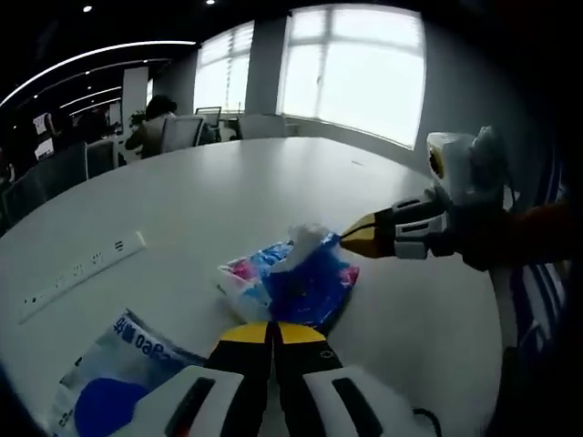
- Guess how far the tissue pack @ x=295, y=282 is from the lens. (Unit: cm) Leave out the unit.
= 14.1
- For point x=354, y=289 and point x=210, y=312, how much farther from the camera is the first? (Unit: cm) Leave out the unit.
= 3.3
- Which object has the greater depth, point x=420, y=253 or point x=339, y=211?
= point x=339, y=211
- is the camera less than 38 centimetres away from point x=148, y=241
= Yes.
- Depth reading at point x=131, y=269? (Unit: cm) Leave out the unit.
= 18.4
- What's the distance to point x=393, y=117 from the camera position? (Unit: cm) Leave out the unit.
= 148.6
